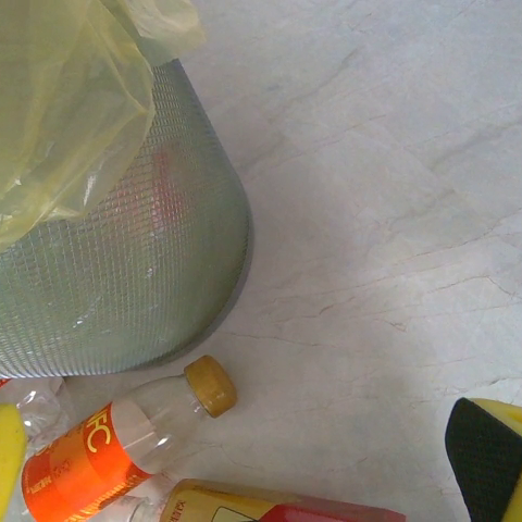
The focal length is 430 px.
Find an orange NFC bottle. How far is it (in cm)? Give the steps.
Position in the image: (131, 439)
Edges: (95, 413), (141, 482)
Size in pixels = sqrt((141 - 95)**2 + (482 - 413)**2) = 83 px
True size ~ 5.4 cm
Distance from the camera = focal length * true size / size in pixels = 430 * 5.4 / 83 = 28.0 cm
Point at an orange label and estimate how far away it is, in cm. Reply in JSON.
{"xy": [85, 470], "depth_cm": 27.1}
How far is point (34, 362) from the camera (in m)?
0.20
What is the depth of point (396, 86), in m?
0.34
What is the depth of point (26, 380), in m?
0.32
